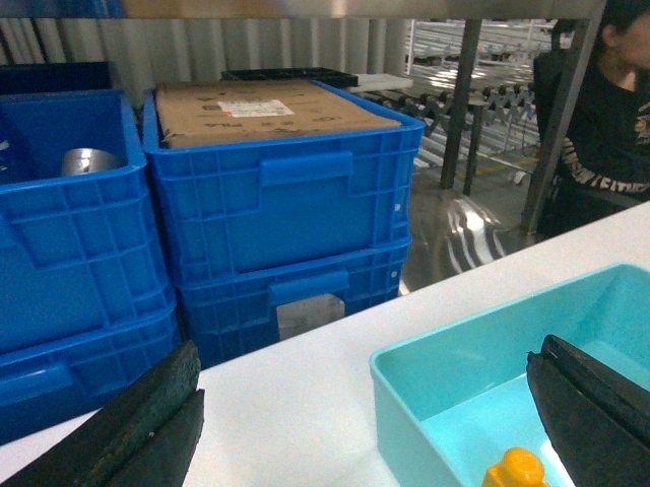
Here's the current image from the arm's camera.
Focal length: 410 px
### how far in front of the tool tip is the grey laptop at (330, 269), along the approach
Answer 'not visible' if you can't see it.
not visible

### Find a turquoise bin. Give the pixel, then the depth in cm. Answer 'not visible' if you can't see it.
(407, 371), 33.0 cm

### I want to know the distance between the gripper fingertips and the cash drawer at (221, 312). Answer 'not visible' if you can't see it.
not visible

